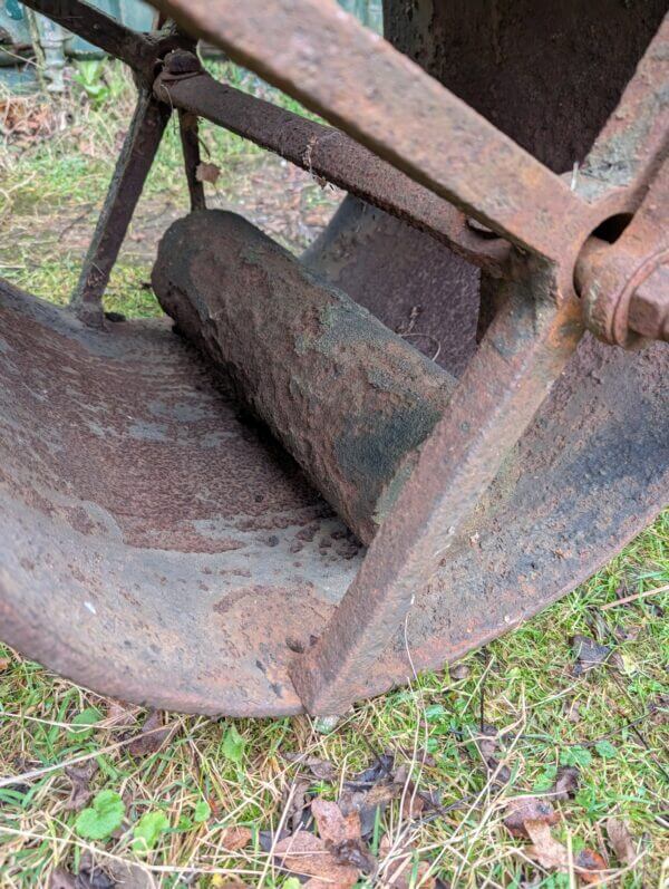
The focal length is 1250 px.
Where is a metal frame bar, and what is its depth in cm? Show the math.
Location: (442, 488)
Endpoints: (311, 712), (552, 280)
Size in the image = sqrt((552 - 311)**2 + (712 - 280)**2) = 495 px
Real size ~ 23.0 cm
Distance = focal length * real size / size in the image = 1250 * 23.0 / 495 = 58.1 cm
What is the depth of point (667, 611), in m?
0.815
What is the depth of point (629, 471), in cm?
76.0
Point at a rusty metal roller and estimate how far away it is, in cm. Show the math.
Location: (303, 359)
Endpoints: (174, 223), (408, 475)
Size in the image = sqrt((408 - 174)**2 + (475 - 223)**2) = 344 px
Real size ~ 21.4 cm
Distance = focal length * real size / size in the image = 1250 * 21.4 / 344 = 77.8 cm
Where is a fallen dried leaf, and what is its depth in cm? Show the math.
Location: (313, 860)
Endpoints: (278, 842), (356, 881)
Size in the image = sqrt((356 - 278)**2 + (881 - 842)**2) = 87 px
Real size ~ 4.6 cm
Distance = focal length * real size / size in the image = 1250 * 4.6 / 87 = 66.1 cm
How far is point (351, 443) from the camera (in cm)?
73.3
